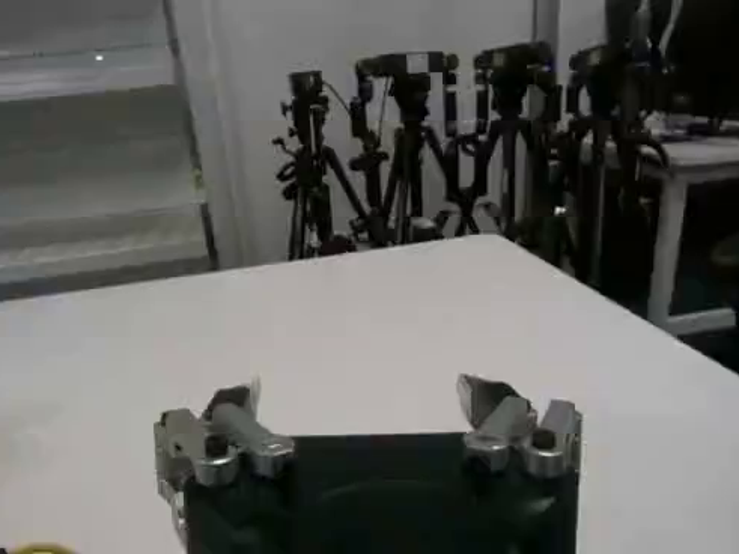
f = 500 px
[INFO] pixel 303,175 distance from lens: 1.18 metres.
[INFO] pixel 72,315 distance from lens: 0.59 metres.
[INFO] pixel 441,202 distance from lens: 1.52 metres.
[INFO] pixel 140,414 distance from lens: 0.39 metres.
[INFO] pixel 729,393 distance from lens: 0.36 metres.
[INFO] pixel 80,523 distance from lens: 0.29 metres.
